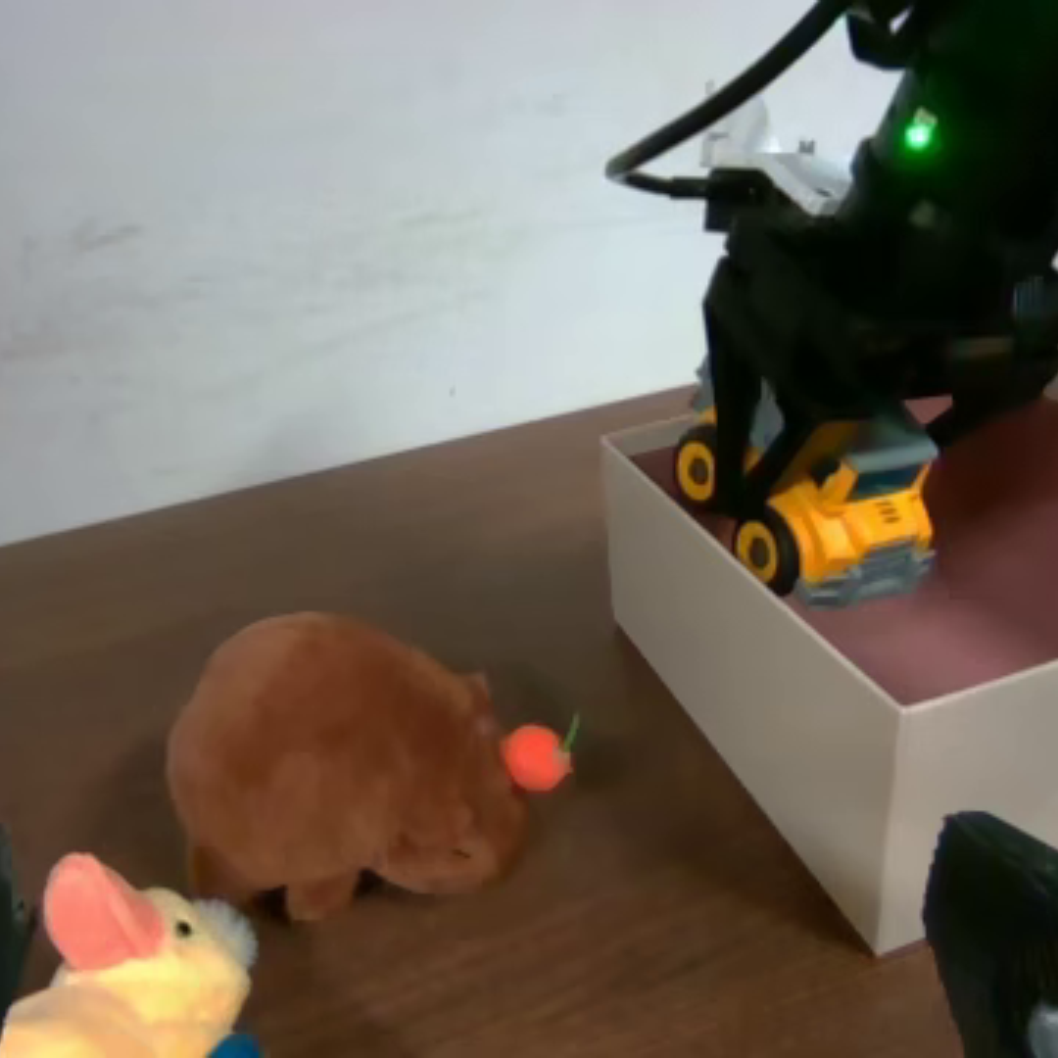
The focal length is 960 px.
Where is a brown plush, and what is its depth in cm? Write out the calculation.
Location: (336, 739)
Opposite edges: (170, 791), (497, 730)
Size in pixels = sqrt((497 - 170)**2 + (791 - 730)**2) = 333 px
True size ~ 10.4 cm
Distance from the camera = focal length * true size / size in pixels = 960 * 10.4 / 333 = 30.0 cm
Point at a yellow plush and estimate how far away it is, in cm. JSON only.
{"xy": [145, 997], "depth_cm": 24.0}
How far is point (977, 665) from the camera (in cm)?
37.7
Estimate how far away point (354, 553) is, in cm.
52.3
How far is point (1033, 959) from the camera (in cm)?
7.8
